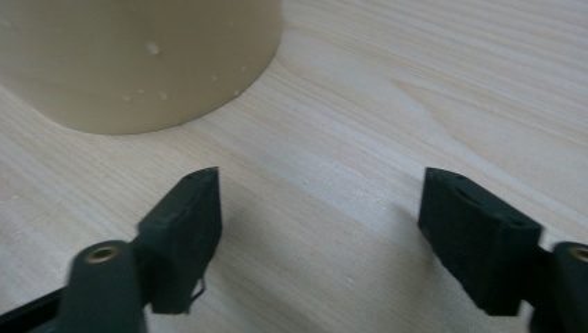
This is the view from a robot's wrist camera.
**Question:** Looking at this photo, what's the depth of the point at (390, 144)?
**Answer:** 124 mm

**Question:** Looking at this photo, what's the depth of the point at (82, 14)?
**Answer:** 80 mm

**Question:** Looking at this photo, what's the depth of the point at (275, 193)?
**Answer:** 114 mm

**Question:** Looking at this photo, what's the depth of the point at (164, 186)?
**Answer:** 116 mm

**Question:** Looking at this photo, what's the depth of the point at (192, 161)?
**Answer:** 121 mm

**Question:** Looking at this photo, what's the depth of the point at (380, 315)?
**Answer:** 93 mm

